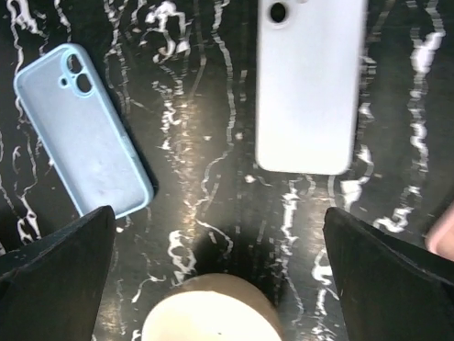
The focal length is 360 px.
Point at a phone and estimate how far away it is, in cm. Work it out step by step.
Pixel: (312, 13)
Opposite edges: (258, 65), (359, 69)
Apparent size = sqrt((359 - 258)^2 + (69 - 65)^2) = 101 px
Real size: about 7.1 cm
Depth = focal length * real size / apparent size = 360 * 7.1 / 101 = 25.3 cm
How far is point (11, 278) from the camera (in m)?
0.080
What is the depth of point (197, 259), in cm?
32.9
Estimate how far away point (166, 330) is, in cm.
27.8
